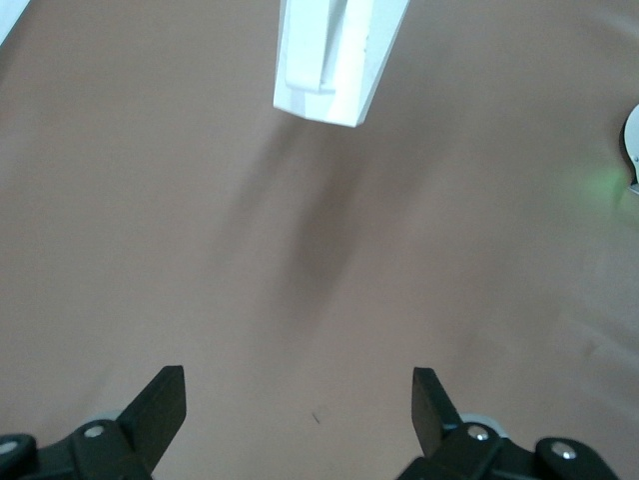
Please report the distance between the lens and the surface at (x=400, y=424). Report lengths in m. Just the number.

0.591

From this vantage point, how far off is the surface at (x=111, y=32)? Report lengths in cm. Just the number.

59.1

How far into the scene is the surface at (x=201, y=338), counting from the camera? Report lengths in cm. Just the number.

57.4

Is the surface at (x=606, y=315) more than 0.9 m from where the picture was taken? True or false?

false

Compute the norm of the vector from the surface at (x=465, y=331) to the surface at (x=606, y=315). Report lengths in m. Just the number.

0.243

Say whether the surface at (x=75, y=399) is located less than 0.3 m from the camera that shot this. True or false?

false

